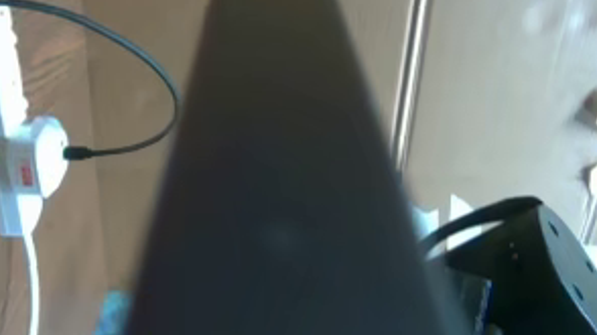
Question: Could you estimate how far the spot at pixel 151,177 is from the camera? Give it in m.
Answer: The spot at pixel 151,177 sits about 0.961m away.

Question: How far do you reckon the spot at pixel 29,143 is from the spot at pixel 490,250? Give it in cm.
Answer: I get 37.8cm.

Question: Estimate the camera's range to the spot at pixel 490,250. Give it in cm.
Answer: Close to 23.3cm.

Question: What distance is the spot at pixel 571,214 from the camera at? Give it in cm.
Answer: I'd say 106.6cm.

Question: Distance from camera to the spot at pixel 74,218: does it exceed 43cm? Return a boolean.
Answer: true

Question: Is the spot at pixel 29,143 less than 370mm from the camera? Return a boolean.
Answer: false

